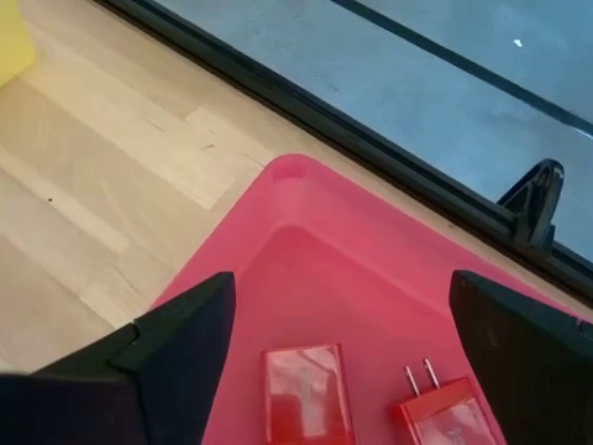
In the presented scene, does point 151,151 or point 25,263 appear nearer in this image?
point 25,263

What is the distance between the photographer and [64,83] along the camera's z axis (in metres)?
0.322

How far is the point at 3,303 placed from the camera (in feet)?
0.808

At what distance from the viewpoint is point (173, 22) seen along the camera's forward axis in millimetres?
337

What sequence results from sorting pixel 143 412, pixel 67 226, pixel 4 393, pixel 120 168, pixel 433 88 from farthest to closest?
pixel 433 88
pixel 120 168
pixel 67 226
pixel 143 412
pixel 4 393

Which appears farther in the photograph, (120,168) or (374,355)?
(120,168)

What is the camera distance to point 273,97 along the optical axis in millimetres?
318

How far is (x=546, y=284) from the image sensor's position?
269 mm

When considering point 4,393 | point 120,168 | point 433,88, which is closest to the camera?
point 4,393

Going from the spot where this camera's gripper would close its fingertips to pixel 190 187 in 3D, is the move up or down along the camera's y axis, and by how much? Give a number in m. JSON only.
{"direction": "up", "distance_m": 0.043}

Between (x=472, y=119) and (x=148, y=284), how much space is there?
4.330 feet

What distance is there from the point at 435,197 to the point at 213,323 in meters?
0.232

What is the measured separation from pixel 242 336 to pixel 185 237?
7.7cm

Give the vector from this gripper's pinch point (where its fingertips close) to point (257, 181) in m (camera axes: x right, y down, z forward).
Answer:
(-0.035, -0.041, 0.111)

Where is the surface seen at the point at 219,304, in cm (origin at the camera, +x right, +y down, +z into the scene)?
(-1.7, 1.9, 9.2)

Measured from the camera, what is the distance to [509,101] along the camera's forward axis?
1.341 m

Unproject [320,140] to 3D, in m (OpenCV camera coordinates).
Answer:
(0.019, -0.064, 0.313)

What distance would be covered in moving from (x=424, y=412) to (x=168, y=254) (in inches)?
7.14

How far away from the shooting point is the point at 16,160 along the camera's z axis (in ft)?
0.948

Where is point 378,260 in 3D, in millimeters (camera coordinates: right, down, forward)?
(55, 25, 265)

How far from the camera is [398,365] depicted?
24.5 centimetres

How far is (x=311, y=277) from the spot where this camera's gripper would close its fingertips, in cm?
15.9

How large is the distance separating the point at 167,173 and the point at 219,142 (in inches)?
1.78

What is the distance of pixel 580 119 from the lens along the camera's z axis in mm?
1366

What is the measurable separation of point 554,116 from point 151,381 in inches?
64.75

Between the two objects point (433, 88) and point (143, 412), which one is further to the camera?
point (433, 88)

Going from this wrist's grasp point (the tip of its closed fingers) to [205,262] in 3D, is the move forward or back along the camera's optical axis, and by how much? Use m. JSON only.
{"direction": "forward", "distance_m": 0.105}
